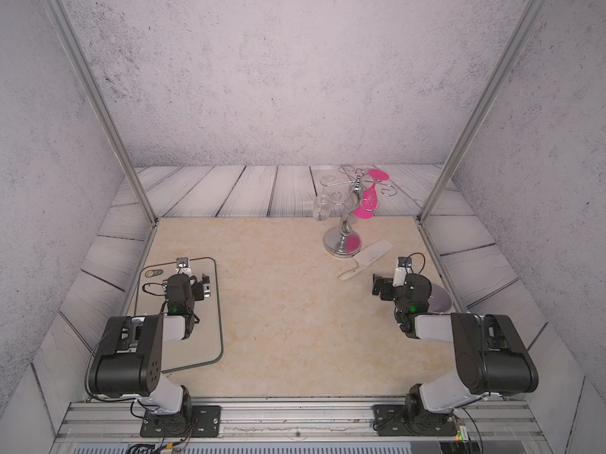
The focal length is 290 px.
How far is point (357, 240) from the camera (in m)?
1.15
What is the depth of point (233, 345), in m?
0.89
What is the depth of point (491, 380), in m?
0.45
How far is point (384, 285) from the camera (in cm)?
86.5
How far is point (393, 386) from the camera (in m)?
0.81
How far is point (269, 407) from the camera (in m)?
0.78
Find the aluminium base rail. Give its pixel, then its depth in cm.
(491, 420), 75.7 cm
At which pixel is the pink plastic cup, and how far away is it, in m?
(370, 199), 1.026 m
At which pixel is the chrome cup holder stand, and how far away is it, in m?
(342, 242), 1.131 m
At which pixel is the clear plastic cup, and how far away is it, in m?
(321, 206), 1.087 m
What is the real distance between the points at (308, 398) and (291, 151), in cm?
80.3
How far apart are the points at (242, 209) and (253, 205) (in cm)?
5.0
